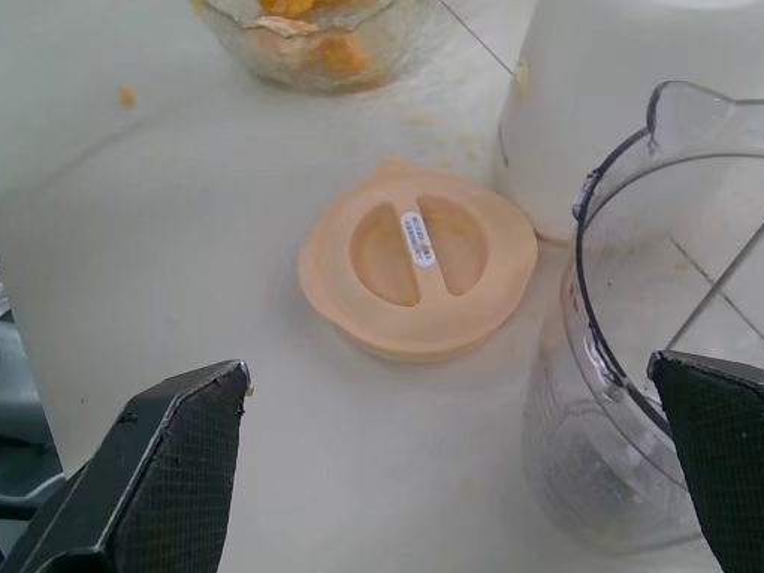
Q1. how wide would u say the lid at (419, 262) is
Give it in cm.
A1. 11.3

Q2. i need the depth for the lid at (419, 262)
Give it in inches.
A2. 12.3

